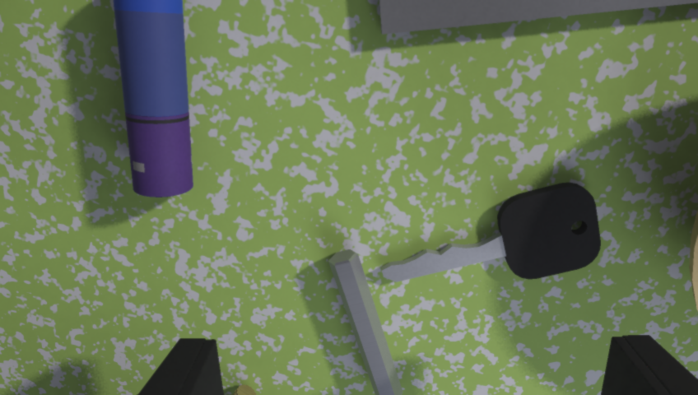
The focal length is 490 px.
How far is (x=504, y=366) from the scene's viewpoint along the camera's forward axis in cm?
14.6

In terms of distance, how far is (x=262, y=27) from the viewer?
115mm

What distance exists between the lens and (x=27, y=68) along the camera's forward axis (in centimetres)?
12.1

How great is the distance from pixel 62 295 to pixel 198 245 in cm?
4.6

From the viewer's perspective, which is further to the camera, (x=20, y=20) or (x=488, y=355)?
(x=488, y=355)

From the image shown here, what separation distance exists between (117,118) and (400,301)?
91mm

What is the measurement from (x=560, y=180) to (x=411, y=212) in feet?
0.128

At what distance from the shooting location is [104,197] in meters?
0.132

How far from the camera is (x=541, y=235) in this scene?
0.418 ft

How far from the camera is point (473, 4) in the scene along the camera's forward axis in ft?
0.353

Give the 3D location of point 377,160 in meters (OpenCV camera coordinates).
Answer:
(0.007, -0.009, 0.125)

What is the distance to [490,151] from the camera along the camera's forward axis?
12.3 centimetres

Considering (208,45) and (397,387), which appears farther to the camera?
(397,387)

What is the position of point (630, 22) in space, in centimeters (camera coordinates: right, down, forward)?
(6.5, -4.0, 11.1)

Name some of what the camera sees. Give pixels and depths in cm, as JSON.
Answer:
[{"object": "battery", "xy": [155, 95], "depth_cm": 10.8}, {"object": "key", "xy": [523, 238], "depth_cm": 12.8}]

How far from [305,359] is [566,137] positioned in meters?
0.097

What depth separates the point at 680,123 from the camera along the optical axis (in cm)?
11.9
